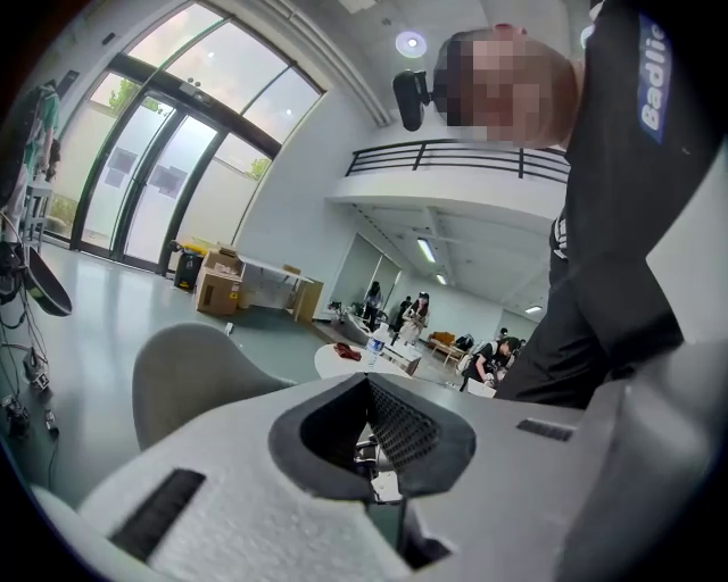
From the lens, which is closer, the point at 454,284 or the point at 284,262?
the point at 284,262

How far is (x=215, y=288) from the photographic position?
62.75 inches

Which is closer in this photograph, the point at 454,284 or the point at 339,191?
the point at 339,191

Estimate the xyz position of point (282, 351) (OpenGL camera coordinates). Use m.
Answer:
(-0.893, -0.668, -1.726)

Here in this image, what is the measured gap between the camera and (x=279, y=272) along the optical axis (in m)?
2.265

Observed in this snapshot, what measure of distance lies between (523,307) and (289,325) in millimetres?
6404

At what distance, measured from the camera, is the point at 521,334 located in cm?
424.2

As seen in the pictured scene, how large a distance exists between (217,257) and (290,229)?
1329 millimetres

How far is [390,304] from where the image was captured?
617.2 centimetres

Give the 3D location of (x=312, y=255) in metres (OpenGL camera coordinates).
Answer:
(-1.037, 0.719, -3.316)

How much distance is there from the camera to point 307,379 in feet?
4.884

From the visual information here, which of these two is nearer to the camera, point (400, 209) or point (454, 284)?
point (400, 209)

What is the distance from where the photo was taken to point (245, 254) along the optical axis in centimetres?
234.1

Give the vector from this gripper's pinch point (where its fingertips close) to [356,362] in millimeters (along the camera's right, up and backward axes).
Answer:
(-42, -263, -621)

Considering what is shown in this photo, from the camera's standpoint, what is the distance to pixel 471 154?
72.11 inches

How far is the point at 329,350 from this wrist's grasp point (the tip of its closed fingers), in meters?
0.684

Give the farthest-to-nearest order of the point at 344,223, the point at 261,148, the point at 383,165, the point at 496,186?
the point at 344,223 → the point at 383,165 → the point at 261,148 → the point at 496,186

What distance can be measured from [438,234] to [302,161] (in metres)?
2.716

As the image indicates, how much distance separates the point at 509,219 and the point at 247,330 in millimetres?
3249

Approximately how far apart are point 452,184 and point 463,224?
0.934m

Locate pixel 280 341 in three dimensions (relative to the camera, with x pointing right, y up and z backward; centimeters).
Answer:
(-100.3, -60.7, -189.9)

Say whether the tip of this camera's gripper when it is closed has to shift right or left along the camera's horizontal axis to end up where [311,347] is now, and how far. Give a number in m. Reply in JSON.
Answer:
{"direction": "left", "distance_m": 0.718}

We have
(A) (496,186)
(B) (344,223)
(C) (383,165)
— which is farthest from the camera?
(B) (344,223)

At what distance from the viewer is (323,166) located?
277.3 cm

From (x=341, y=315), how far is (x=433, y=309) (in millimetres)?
3049

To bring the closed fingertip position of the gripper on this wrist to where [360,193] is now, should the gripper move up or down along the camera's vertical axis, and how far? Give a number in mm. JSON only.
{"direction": "up", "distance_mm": 1629}

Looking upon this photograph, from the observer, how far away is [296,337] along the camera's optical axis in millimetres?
2266
